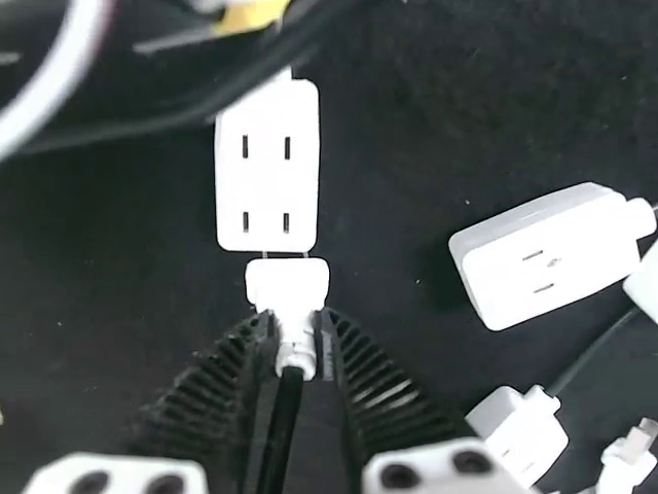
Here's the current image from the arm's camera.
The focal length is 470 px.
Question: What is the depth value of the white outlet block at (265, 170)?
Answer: Depth: 13 cm.

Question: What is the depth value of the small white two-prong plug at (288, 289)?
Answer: Depth: 13 cm.

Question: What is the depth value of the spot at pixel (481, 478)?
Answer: Depth: 7 cm.

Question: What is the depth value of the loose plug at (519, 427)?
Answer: Depth: 18 cm.

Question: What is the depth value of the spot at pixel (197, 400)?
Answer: Depth: 9 cm.

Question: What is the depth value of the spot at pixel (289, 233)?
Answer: Depth: 14 cm.

